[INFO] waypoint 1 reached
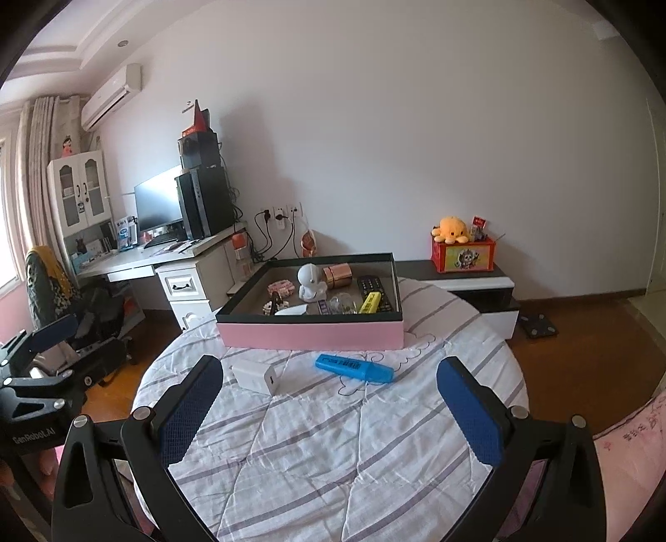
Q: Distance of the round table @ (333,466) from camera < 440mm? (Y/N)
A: Y
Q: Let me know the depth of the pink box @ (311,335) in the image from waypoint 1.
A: 344mm, roughly.
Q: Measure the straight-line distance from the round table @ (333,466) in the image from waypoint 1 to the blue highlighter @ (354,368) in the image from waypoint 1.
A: 123mm or so.
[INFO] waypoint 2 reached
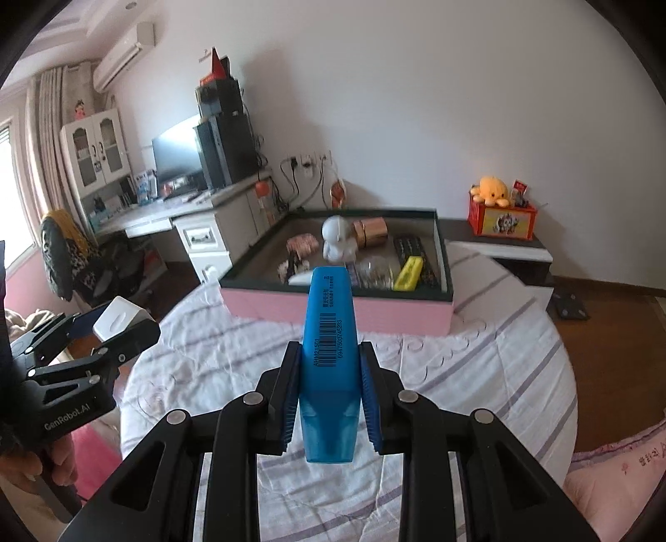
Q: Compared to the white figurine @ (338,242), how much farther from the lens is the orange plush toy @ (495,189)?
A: I'd say 526mm.
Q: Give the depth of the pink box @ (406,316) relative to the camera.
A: 249mm.
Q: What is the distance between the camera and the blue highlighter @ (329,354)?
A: Maybe 101mm.
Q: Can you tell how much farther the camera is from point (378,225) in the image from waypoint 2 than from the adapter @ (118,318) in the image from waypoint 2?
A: Around 265mm deeper.
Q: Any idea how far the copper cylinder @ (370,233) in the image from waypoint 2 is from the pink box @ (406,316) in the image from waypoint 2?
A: 185mm or so.
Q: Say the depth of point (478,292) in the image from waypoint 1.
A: Looks like 1045mm.
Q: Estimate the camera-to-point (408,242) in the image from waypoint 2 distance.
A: 381mm.
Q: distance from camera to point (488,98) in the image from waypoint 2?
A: Close to 785mm.
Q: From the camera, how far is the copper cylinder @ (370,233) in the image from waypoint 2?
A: 395mm.
